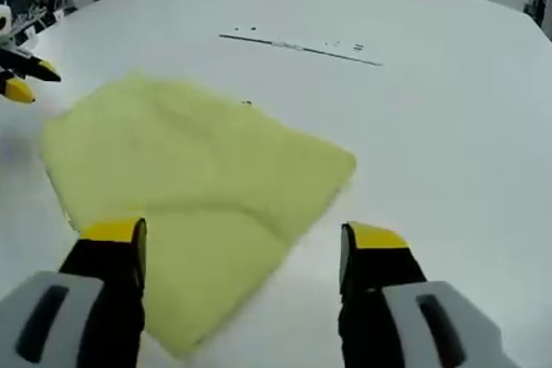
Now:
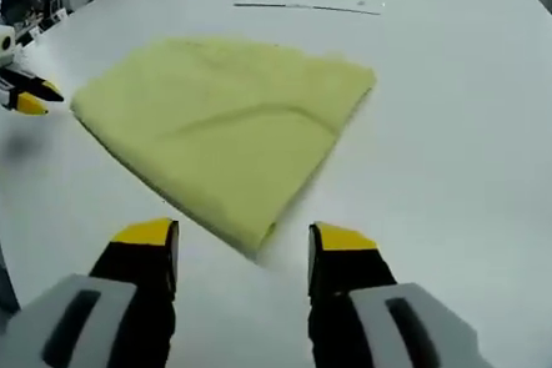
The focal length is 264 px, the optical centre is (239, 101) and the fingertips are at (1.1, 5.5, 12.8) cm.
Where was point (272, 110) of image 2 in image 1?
[225, 207]
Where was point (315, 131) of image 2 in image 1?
[267, 240]
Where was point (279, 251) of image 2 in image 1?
[210, 356]
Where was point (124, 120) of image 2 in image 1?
[81, 177]
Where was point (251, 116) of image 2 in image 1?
[202, 204]
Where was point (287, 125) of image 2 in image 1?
[239, 228]
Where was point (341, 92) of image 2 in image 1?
[309, 188]
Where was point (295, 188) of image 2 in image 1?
[231, 304]
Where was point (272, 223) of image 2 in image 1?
[204, 335]
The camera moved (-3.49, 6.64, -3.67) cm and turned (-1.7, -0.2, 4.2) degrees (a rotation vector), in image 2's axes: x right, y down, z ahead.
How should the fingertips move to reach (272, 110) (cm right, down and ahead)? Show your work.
In image 1: (225, 207)
Lens distortion: small
With the camera's turn undone = (225, 207) rotated by (1.7, 0.2, -4.2) degrees = (234, 199)
Shift in y = 199 - 110 = 89 px
Pixels from centre = 199 - 101 = 98 px
Depth = (focal length · move down - pixels from centre · move ahead) / shift = (264 · 6.64 - 98 · (-3.67)) / 89 = (1752.96 - (-359.66)) / 89 = 2112.62 / 89 = 23.7 cm
Right of the camera = (x - centre x) · depth / focal length = (272 - 239) · 23.7 / 264 = 3.0 cm
Down from the camera = (y - centre y) · depth / focal length = (110 - 101) · 23.7 / 264 = 0.8 cm
From the fingertips = (right, down, depth) - fingertips = (3.0, 0.8, 23.7) - (1.1, 5.5, 12.8) = (1.9, -4.7, 10.9) cm
Would closing now pinch that exact spot? no
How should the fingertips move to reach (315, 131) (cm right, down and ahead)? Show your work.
In image 1: (267, 240)
Lens distortion: too large to triangulate
Depth ≈ 20.3 cm
Right of the camera ≈ 6.0 cm
Down from the camera ≈ 2.4 cm
From the fingertips = (right, down, depth) - fingertips = (6.0, 2.4, 20.3) - (1.1, 5.5, 12.8) = (4.9, -3.1, 7.5) cm
Would closing now pinch that exact spot? no
